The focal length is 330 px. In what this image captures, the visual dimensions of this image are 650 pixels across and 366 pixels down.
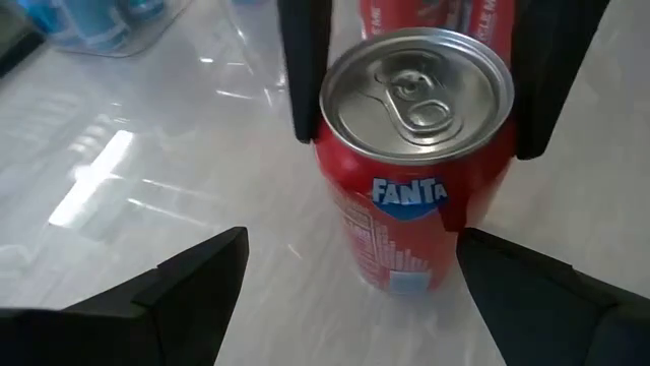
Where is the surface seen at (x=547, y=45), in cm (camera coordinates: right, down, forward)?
(6.3, -4.0, 9.3)

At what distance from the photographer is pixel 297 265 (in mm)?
204

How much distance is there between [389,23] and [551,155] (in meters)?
0.139

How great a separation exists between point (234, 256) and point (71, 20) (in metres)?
0.378

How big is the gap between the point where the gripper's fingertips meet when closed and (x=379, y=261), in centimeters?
2.9

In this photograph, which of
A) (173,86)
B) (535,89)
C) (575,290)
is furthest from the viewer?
(173,86)

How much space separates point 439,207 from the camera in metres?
0.095

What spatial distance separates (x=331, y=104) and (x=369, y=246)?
55mm

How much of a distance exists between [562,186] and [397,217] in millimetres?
164

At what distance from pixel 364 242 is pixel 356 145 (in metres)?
0.048

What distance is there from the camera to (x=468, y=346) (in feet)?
0.548

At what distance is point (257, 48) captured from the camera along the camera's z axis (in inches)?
13.00

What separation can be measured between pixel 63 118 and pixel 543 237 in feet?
1.365

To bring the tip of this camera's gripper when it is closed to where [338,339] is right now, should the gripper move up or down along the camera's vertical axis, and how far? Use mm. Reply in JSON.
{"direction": "down", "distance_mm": 64}

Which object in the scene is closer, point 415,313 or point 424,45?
point 424,45

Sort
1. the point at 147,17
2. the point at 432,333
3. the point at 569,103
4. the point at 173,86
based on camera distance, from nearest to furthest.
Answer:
1. the point at 432,333
2. the point at 569,103
3. the point at 173,86
4. the point at 147,17

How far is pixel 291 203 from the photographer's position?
22.8 centimetres

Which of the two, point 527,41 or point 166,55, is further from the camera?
point 166,55

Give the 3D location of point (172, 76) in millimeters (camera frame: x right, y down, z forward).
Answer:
(-155, -109, 327)

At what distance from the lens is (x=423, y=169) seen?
0.090 meters

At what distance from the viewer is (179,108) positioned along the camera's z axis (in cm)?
30.0

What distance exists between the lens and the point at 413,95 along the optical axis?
0.100 metres

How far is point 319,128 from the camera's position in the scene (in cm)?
10.9

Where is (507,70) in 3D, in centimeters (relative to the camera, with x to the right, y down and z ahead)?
(5.3, -3.4, 9.6)

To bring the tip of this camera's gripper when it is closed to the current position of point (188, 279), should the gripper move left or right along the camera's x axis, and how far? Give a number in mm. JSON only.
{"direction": "left", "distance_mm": 40}

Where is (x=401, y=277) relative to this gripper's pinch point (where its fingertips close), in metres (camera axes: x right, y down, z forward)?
(0.022, 0.020, 0.031)
